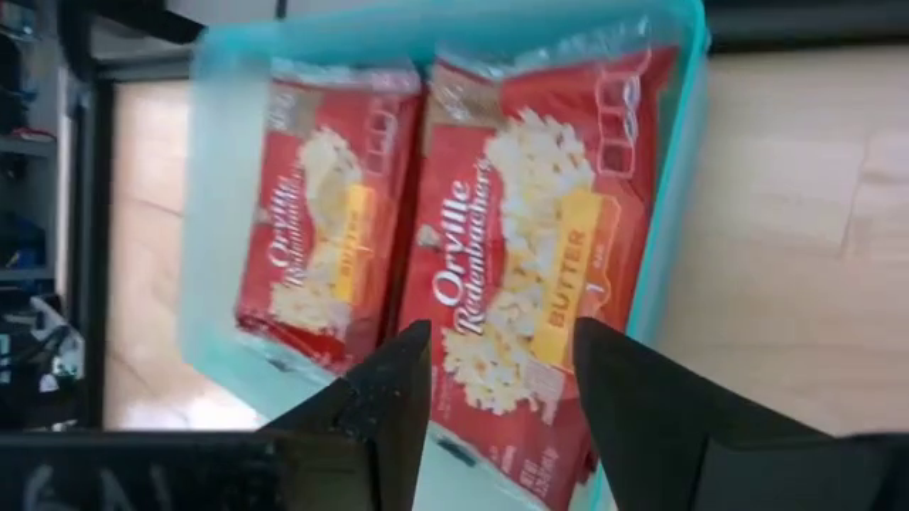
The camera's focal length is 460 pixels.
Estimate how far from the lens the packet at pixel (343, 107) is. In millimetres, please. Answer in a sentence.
Looking through the camera, the packet at pixel (343, 107) is about 235 mm away.
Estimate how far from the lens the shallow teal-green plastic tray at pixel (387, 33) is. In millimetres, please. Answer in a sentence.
Looking through the camera, the shallow teal-green plastic tray at pixel (387, 33) is about 191 mm away.
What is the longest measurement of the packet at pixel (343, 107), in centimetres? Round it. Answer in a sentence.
Measured along its longest side, the packet at pixel (343, 107) is about 15 cm.
